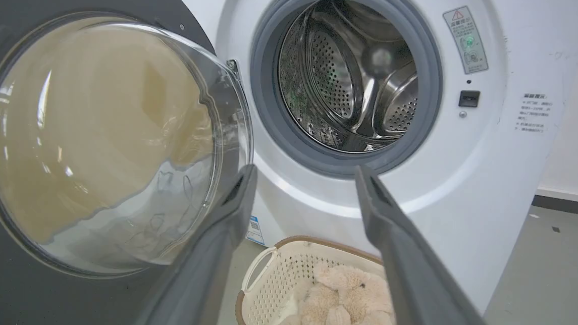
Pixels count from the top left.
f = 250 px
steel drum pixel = (347, 79)
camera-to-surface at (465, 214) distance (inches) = 14
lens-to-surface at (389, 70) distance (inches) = 27
